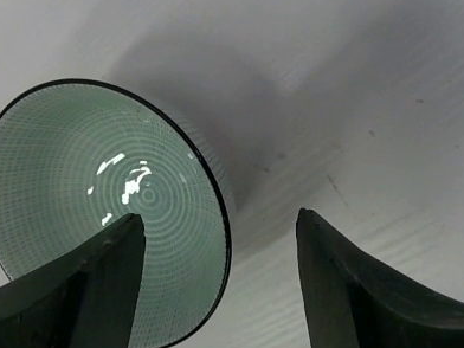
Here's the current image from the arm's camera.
The distance separating the teal bowl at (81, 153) from the fingertips is 89 mm.
